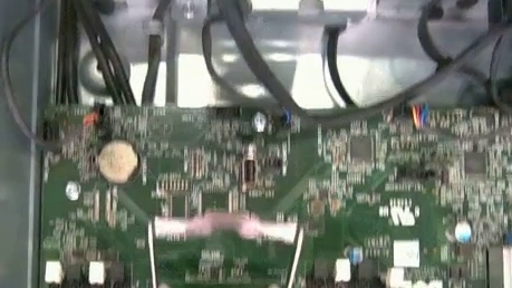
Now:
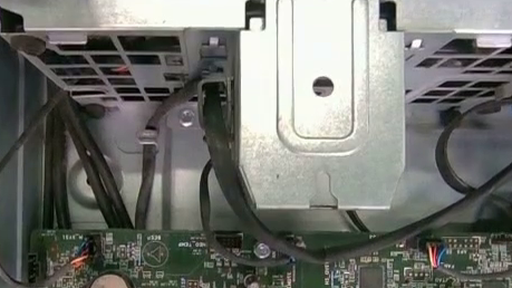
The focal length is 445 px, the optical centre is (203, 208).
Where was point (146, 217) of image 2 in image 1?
[152, 100]
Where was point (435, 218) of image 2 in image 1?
[419, 88]
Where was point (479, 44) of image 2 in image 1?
out of view
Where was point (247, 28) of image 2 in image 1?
out of view
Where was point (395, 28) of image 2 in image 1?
out of view
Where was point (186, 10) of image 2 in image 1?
out of view
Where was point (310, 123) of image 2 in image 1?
out of view
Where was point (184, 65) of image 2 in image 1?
out of view
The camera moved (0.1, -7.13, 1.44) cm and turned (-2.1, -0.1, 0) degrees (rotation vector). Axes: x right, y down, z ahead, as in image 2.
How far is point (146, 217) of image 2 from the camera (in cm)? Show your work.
In image 1: (152, 100)
Lens distortion: small
Corrected for the turn = (152, 100) rotated by (2.1, 0.1, 0) degrees = (152, 83)
Disparity in y = 83 − 217 = -134 px
Pixels from centre = 83 − 208 = -125 px
Depth = (focal length × move down − pixels from centre × move ahead) ÷ disparity = (445 × (-7.13) − (-125) × 1.44) ÷ (-134) = (-3172.85 − (-180)) ÷ (-134) = -2992.85 ÷ (-134) = 22.3 cm
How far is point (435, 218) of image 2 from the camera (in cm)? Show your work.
In image 1: (419, 88)
Lens distortion: small
Corrected for the turn = (419, 88) rotated by (2.1, 0.1, 0) degrees = (422, 70)
Disparity in y = 70 − 218 = -148 px
Pixels from centre = 70 − 208 = -138 px
Depth = (focal length × move down − pixels from centre × move ahead) ÷ disparity = (445 × (-7.13) − (-138) × 1.44) ÷ (-148) = (-3172.85 − (-198.72)) ÷ (-148) = -2974.13 ÷ (-148) = 20.1 cm
